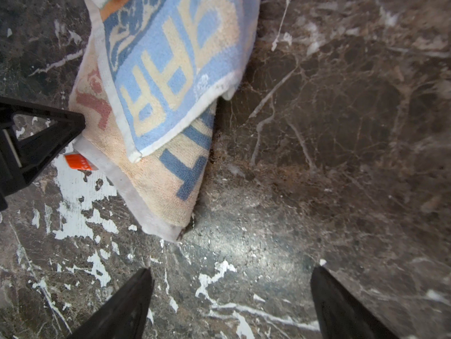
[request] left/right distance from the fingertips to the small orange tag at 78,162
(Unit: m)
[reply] 0.153 to the left
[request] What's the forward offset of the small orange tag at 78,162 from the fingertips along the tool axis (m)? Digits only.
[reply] 0.116
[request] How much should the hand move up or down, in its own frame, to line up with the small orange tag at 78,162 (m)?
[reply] 0.007 up
